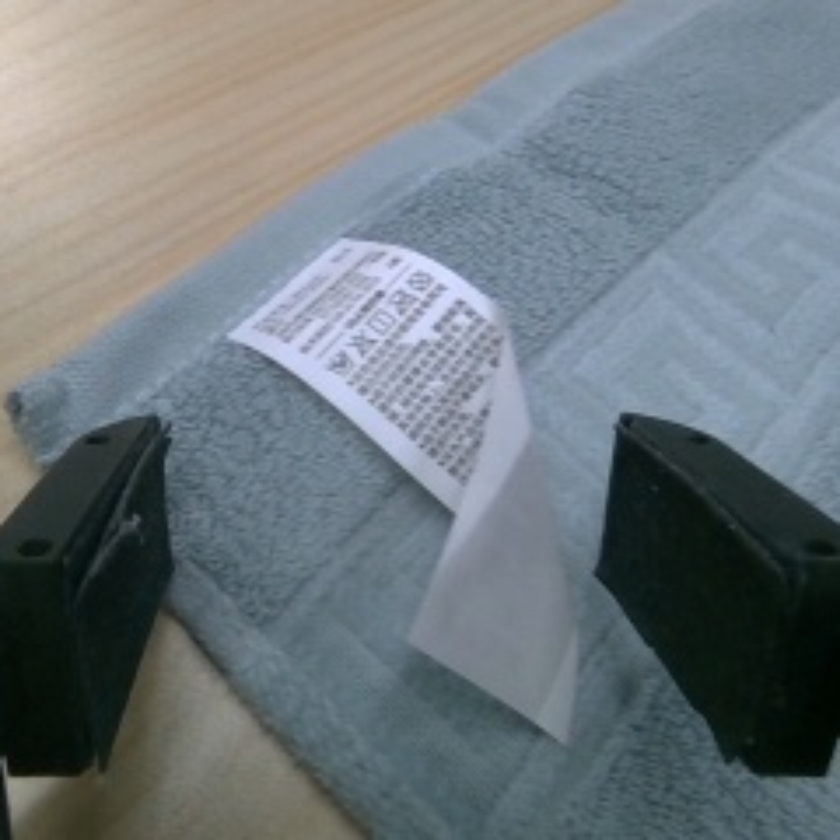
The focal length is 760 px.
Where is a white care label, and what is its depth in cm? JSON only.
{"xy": [379, 327], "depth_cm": 13.6}
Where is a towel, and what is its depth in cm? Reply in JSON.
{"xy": [736, 194], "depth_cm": 17.0}
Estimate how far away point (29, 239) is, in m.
0.139
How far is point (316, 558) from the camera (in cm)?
11.6
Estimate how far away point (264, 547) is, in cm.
11.6
